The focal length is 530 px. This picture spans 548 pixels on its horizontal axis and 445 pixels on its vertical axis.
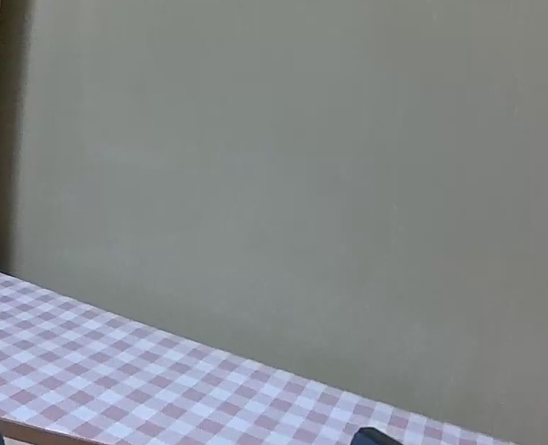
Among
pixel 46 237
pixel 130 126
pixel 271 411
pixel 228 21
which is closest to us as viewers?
pixel 271 411

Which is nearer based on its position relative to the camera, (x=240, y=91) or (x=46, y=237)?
(x=240, y=91)

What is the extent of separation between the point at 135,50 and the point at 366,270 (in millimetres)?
312

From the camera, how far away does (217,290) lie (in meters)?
0.51

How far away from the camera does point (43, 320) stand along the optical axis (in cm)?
45.3

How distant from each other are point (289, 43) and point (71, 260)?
337mm

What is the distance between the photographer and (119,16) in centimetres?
51.8

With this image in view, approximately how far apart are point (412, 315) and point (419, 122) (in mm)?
161

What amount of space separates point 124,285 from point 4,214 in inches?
7.96

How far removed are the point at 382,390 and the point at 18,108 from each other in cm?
51.1

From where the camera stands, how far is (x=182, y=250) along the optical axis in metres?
0.52

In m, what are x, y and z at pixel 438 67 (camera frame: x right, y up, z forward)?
(0.138, 0.130, 0.416)

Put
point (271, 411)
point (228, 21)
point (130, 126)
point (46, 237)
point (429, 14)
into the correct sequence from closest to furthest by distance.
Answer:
point (271, 411)
point (429, 14)
point (228, 21)
point (130, 126)
point (46, 237)

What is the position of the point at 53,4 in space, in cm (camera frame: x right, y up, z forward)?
(-24.1, 26.2, 54.5)

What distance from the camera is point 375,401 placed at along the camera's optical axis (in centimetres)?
41.7

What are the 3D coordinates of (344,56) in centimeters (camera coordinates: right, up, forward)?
(6.3, 14.3, 44.3)

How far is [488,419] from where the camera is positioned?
0.42 m

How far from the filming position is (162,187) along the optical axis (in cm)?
52.1

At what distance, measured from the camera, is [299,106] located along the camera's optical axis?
463 mm

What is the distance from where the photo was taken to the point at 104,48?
52.9 cm

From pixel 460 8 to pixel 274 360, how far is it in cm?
36.0

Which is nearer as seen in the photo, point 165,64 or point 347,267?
point 347,267
